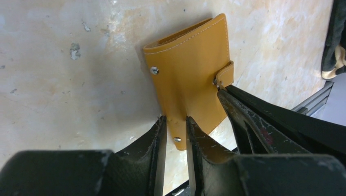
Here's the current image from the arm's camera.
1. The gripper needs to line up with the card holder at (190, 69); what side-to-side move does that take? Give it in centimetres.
right: 1.1
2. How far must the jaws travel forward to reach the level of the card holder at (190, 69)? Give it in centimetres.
2.3
